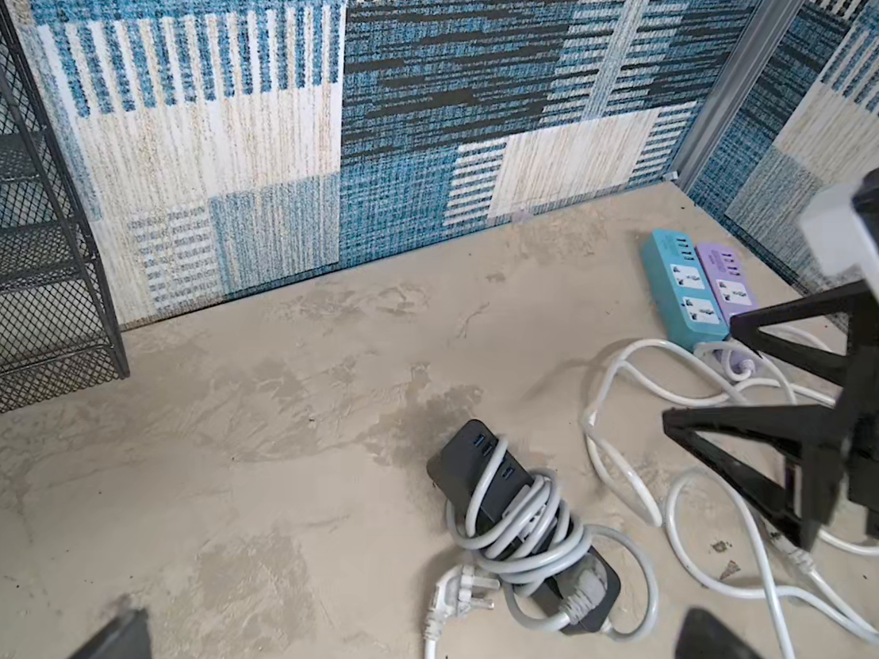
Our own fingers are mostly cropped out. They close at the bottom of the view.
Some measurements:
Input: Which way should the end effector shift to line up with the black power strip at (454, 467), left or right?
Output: Right
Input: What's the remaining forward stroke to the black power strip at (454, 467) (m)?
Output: 0.251 meters
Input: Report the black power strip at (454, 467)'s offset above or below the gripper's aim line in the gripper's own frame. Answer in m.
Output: 0.179 meters down
